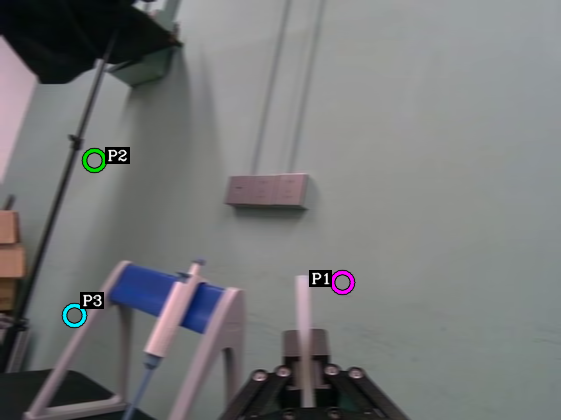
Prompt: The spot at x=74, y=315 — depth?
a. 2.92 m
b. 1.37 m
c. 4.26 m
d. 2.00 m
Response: b

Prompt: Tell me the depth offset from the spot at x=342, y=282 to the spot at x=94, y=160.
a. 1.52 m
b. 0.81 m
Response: b

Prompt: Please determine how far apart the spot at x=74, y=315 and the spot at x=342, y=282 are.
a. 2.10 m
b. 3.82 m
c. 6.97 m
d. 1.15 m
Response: d

